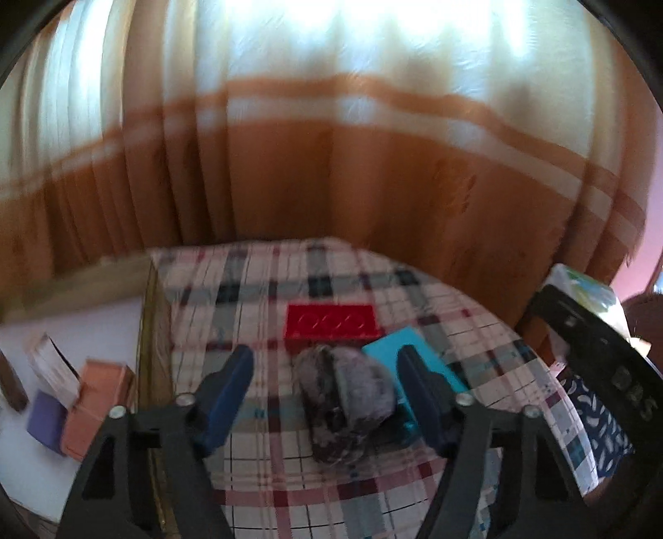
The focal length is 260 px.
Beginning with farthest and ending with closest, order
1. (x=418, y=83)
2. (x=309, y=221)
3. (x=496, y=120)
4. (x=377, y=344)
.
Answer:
(x=309, y=221) → (x=418, y=83) → (x=496, y=120) → (x=377, y=344)

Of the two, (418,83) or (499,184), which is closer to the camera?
(418,83)

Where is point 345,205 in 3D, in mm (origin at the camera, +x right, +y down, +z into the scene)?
(29, -102, 322)

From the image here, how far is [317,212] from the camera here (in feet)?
1.267

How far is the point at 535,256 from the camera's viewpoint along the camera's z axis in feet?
0.902

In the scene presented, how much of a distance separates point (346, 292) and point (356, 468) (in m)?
0.140

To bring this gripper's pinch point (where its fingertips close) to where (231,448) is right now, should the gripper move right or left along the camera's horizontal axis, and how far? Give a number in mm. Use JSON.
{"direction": "left", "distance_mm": 53}

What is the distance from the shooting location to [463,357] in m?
0.164

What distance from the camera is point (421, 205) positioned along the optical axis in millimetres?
323

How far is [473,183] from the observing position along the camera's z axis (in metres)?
0.258

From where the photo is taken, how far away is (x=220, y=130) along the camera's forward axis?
0.312m

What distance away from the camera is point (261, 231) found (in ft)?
1.293

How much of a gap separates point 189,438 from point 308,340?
0.363ft

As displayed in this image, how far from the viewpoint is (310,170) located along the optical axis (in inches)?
14.22

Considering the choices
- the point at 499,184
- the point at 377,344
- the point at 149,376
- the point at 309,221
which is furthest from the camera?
the point at 309,221

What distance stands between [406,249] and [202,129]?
375mm

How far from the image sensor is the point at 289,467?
0.113 m

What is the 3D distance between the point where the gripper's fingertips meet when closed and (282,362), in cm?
5.0

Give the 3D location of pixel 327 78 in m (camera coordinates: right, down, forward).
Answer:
(0.005, -0.276, 0.259)

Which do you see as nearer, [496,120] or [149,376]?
[149,376]

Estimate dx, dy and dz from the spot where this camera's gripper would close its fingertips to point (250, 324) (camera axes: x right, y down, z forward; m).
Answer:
(-0.057, -0.003, 0.059)

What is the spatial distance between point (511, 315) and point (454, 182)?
0.799 ft

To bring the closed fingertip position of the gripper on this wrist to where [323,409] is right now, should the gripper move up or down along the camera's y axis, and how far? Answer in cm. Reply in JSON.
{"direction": "down", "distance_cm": 2.2}

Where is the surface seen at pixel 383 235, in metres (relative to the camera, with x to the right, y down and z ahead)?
(0.091, -0.074, 0.378)

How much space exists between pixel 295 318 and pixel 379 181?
9.29 inches

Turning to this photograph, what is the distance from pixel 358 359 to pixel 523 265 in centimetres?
34.6

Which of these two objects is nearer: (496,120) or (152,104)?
(496,120)
